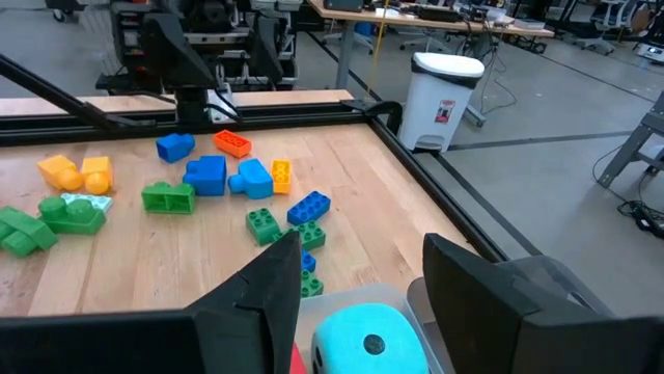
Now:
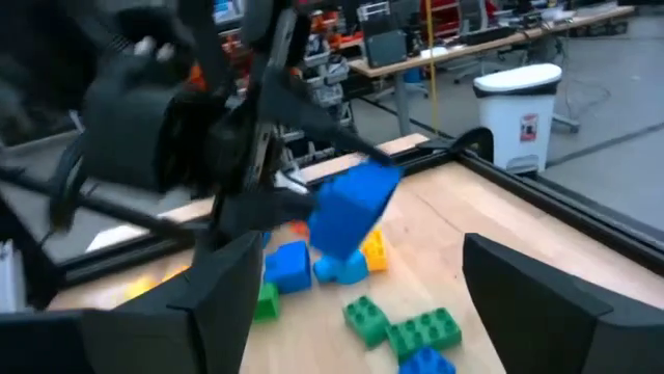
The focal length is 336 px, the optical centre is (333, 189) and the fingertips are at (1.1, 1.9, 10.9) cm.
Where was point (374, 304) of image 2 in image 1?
[271, 216]
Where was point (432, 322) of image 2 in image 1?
[306, 229]
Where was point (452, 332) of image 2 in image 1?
[319, 236]
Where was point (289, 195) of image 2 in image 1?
[219, 115]
